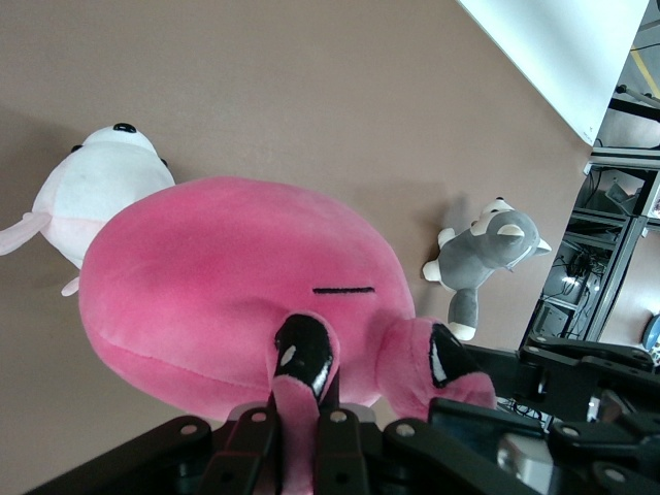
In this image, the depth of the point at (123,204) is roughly 28.3 centimetres.
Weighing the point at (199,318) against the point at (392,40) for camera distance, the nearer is the point at (199,318).
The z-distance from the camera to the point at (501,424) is 14.1 centimetres.
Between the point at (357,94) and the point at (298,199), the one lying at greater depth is the point at (357,94).
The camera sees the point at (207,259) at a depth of 16.9 centimetres.
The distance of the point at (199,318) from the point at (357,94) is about 50.8 centimetres.
